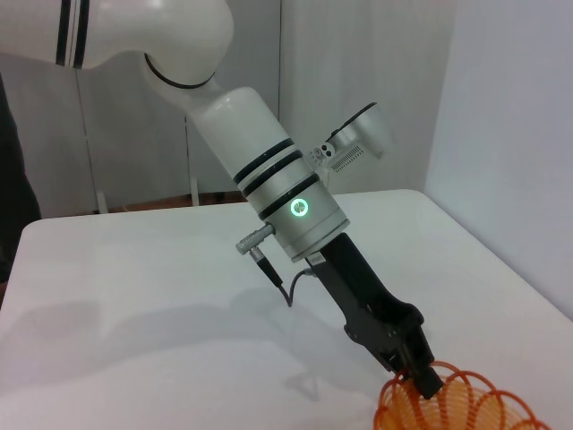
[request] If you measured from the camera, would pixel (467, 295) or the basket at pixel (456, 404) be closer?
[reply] the basket at pixel (456, 404)
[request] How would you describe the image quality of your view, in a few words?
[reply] Evenly lit, slightly soft and grainy
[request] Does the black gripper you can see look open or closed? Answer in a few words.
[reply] It looks mostly closed
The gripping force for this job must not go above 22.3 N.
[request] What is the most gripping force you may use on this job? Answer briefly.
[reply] 22.3 N
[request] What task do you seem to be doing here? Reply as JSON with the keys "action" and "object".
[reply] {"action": "gripping or handling", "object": "orange basket"}
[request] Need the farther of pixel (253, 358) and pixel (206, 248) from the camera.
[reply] pixel (206, 248)
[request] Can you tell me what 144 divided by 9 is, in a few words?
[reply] It is 16
